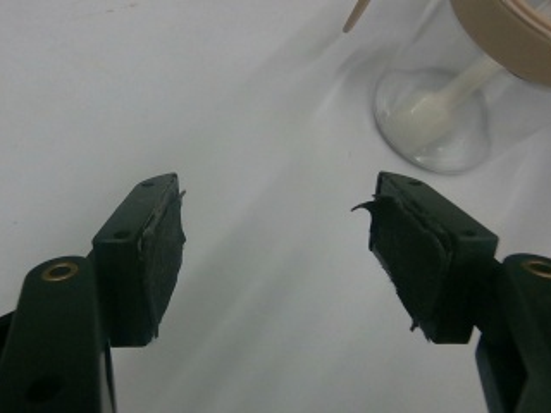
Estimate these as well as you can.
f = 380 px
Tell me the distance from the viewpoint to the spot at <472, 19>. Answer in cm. Somewhere near 14.3 cm.
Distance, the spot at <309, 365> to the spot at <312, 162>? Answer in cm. Around 10.2 cm.
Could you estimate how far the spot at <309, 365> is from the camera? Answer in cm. 16.7 cm or so.
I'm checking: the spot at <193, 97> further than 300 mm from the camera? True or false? False
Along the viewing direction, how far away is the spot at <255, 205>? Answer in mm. Depth: 191 mm.
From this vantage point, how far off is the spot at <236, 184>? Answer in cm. Roughly 19.3 cm.
